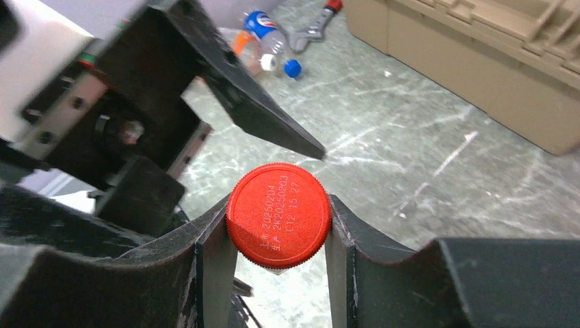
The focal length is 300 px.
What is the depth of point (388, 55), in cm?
54.7
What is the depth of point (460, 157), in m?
0.44
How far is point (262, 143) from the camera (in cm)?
53.7
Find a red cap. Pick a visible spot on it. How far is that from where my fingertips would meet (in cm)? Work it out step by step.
Where the fingertips would meet: at (283, 200), depth ≈ 14.9 cm
Red cap: at (279, 213), depth ≈ 10.9 cm
Ahead = object depth − fingertip depth = 10.9 − 14.9 = -4.0 cm
Right of the fingertips ≈ 0.0 cm
Down from the fingertips ≈ 0.0 cm
Total distance = √(ahead² + right² + down²) = √((-4.0)² + 0.0² + 0.0²) = 4.0 cm
